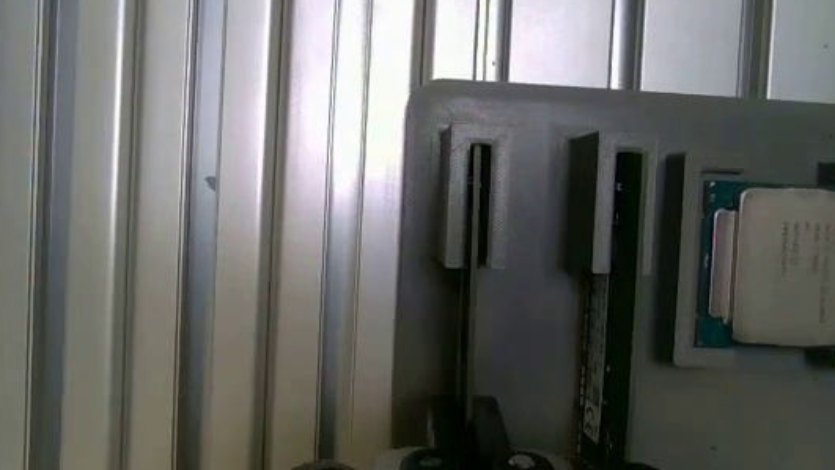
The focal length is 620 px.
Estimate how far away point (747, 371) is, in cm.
17.6
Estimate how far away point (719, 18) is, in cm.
17.9
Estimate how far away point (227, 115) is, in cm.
17.0
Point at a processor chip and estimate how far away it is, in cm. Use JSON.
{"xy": [791, 253], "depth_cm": 16.2}
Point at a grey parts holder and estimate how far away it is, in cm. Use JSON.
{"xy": [802, 437], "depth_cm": 17.8}
